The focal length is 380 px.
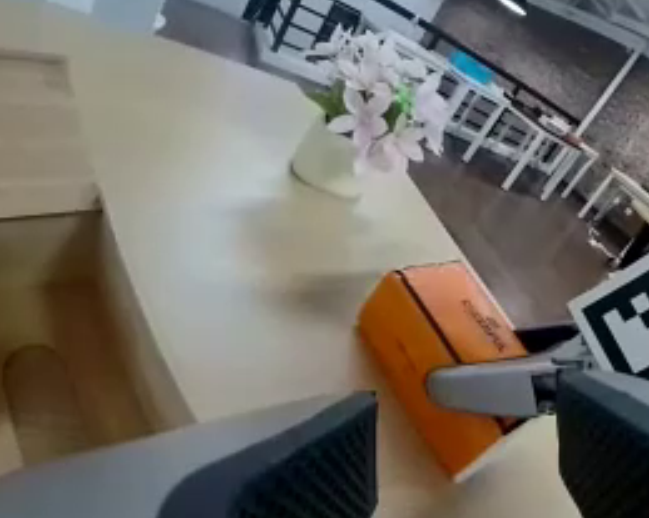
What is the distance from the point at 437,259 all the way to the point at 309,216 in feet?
0.557

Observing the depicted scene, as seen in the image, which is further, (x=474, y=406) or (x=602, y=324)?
(x=474, y=406)

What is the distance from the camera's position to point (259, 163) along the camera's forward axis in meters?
0.464

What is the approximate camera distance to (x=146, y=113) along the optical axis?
17.22 inches

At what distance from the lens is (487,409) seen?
21.1 centimetres

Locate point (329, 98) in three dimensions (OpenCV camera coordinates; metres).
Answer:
(-0.002, -0.175, 0.405)

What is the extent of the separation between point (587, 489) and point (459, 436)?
0.595ft

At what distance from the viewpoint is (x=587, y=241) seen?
123.15 inches

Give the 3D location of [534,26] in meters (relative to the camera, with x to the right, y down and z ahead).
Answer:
(2.680, -3.221, 3.970)

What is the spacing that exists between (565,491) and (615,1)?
5.465m

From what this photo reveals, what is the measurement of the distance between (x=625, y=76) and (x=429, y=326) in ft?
16.569

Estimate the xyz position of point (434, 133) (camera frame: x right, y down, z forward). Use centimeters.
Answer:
(12.5, -14.9, 42.1)

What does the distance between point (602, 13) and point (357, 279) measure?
213.56 inches

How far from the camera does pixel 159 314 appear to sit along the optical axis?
275 mm

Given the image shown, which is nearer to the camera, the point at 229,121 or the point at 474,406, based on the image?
the point at 474,406

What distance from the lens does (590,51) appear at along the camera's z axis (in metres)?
3.447

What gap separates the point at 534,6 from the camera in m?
3.961

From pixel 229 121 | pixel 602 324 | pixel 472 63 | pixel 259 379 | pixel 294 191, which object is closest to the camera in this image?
pixel 602 324

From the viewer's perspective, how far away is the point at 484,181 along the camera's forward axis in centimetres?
320.3

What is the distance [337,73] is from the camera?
1.291 feet

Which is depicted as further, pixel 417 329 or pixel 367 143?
pixel 367 143

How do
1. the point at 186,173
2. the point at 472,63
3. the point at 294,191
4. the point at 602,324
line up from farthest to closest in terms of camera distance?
1. the point at 472,63
2. the point at 294,191
3. the point at 186,173
4. the point at 602,324

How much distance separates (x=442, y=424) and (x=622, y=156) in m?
4.623
